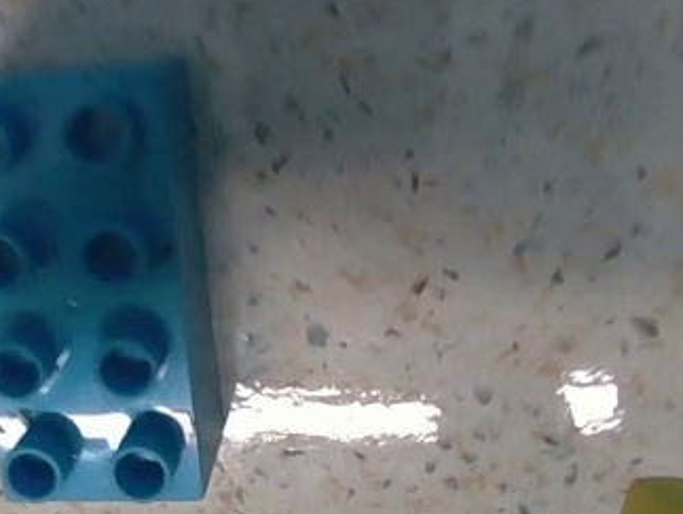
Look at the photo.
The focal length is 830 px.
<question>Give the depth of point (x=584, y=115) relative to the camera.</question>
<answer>12.3 cm or so.</answer>
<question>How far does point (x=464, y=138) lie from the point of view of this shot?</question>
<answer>Depth: 12.5 cm.</answer>
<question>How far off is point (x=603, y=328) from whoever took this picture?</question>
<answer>Looks like 13.3 cm.</answer>
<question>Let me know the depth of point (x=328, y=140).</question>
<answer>Around 12.5 cm.</answer>
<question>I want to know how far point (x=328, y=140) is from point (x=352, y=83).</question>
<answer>Around 0.9 cm, point to point.</answer>
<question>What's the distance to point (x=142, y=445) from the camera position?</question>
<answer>Approximately 11.5 cm.</answer>
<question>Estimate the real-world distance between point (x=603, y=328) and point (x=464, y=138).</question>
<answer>About 3.7 cm.</answer>
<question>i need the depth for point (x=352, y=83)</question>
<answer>That's 12.2 cm.</answer>
